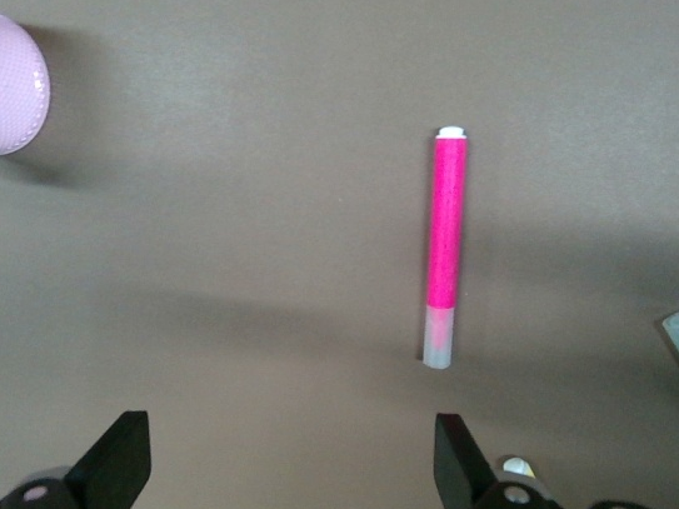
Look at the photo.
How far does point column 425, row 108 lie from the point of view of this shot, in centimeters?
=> 26.0 centimeters
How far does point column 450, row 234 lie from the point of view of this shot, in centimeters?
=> 26.2 centimeters
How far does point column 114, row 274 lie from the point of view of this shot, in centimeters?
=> 29.7 centimeters
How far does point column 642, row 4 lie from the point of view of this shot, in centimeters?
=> 24.1 centimeters
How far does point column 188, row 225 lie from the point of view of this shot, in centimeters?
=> 28.6 centimeters
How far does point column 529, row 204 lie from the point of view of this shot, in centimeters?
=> 26.4 centimeters
